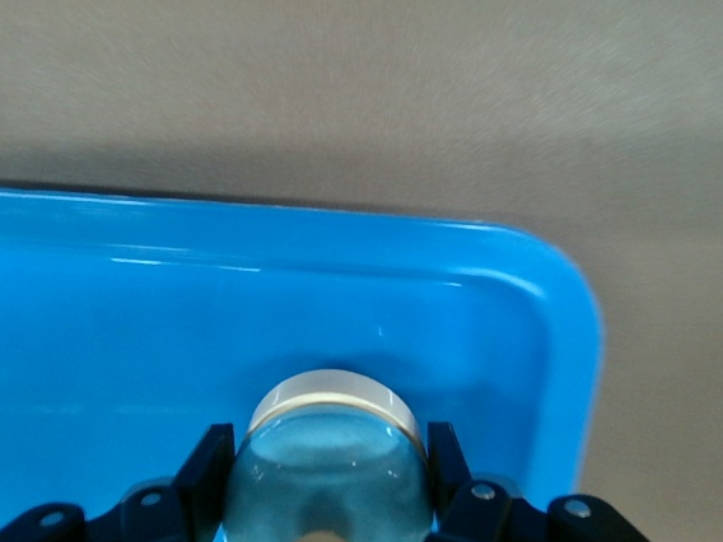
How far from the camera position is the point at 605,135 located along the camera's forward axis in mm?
150

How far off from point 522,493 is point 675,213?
10.0cm

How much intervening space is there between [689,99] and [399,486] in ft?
0.465

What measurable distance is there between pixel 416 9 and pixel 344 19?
0.021 m

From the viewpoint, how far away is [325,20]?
0.471 feet

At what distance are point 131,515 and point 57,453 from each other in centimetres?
9.6

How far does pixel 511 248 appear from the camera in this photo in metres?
0.128

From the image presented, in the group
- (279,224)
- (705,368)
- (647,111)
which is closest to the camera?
(279,224)

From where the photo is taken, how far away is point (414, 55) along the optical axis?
0.146 m

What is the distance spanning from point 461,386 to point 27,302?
0.490 ft

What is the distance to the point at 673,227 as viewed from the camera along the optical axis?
157 mm

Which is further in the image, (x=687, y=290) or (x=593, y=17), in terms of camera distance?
(x=687, y=290)

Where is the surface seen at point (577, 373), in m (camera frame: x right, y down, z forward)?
(0.060, 0.029, 0.137)

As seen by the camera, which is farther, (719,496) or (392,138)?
(719,496)

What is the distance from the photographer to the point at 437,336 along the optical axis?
0.165 m

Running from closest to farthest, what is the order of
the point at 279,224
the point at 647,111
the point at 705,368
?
the point at 279,224
the point at 647,111
the point at 705,368

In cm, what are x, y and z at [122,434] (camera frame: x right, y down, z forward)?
(-8.6, 5.9, 17.7)

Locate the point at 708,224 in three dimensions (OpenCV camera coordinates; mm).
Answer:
(112, -15, 157)

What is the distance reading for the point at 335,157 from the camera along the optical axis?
0.153 meters

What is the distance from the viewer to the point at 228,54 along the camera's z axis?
14.6 cm

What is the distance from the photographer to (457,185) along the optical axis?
0.155 m

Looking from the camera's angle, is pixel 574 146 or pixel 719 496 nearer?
pixel 574 146

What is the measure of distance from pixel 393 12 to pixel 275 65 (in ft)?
0.126
